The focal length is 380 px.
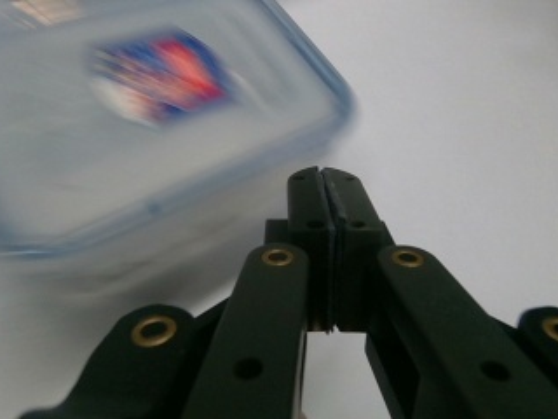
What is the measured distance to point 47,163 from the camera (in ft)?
0.519

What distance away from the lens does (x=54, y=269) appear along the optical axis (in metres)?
0.140

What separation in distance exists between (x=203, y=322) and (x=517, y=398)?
1.87 inches

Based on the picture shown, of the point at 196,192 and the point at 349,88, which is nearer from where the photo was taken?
the point at 196,192

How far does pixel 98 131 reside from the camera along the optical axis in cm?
17.0

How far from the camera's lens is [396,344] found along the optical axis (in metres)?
0.071

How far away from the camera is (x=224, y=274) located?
15.0cm

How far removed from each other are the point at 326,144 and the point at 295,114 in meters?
0.023

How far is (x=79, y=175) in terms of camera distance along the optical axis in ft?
0.520

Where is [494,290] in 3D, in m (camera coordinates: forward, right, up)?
(0.171, 0.100, -0.038)

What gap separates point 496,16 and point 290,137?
0.739 ft

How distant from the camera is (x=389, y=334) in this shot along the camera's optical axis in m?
0.073

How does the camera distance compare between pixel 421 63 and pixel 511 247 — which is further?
pixel 421 63

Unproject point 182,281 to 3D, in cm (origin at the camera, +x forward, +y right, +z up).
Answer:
(14.6, -3.7, -2.8)

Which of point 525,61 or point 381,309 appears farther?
point 525,61

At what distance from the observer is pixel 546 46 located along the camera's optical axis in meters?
0.285

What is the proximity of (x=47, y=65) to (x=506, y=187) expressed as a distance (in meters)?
0.243
